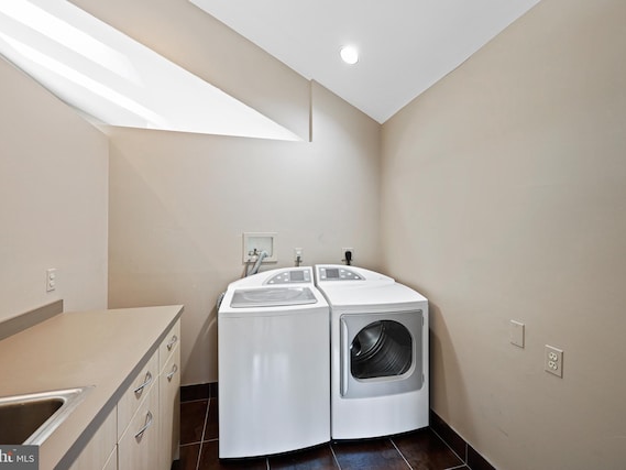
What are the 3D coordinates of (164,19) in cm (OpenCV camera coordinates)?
(-115, -167, 214)

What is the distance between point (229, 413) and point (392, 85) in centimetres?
243

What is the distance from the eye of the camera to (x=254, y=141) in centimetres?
230

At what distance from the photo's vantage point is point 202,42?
2239mm

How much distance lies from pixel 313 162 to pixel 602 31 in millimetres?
1784

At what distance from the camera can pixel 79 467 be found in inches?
25.1

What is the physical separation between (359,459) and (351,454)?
0.06m

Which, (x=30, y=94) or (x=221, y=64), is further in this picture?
(x=221, y=64)

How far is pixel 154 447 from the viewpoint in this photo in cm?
115

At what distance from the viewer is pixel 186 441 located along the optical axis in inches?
69.3

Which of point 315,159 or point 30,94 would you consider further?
point 315,159

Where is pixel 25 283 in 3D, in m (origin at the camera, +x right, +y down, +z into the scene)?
(-1.35, 0.23, 1.31)

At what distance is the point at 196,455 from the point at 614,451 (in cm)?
196

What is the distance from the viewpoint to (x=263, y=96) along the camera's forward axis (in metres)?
2.41

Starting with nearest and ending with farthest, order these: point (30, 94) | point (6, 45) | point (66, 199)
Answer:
point (30, 94), point (66, 199), point (6, 45)

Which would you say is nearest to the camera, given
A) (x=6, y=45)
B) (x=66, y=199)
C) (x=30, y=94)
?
(x=30, y=94)

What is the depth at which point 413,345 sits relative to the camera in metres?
1.77

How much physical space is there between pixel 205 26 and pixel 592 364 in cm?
313

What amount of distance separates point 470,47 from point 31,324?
2.64 m

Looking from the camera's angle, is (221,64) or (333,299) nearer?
(333,299)

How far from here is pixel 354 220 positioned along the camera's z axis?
2527 millimetres

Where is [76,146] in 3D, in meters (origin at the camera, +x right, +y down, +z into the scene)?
(-1.44, -0.54, 1.69)

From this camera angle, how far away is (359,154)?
8.35 ft
